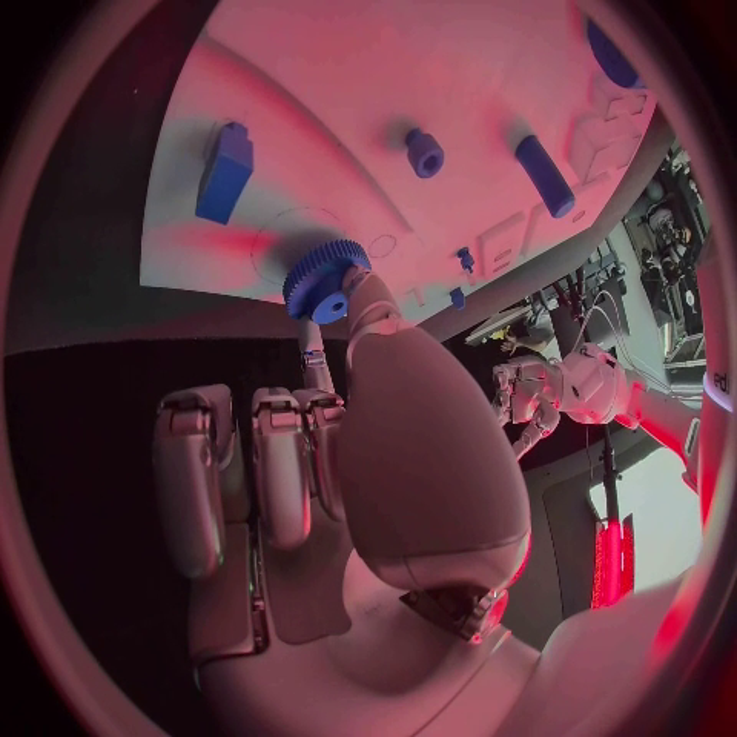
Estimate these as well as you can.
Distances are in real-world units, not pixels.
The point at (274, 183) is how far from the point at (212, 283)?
Looks like 7.2 cm.
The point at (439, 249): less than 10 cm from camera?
no
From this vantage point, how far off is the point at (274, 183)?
About 7.4 cm.
